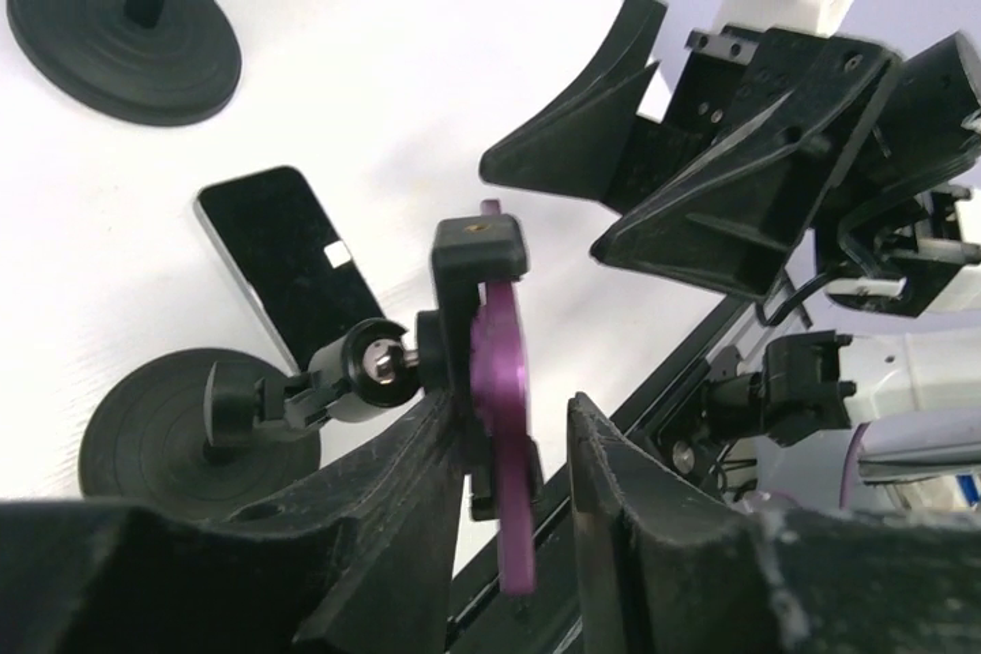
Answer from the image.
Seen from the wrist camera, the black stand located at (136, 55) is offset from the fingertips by 8.7 in to the left.
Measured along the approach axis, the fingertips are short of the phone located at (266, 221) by 7.7 in.
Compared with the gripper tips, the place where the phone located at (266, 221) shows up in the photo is higher.
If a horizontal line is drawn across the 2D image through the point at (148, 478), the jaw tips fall above it.
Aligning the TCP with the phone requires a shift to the left.
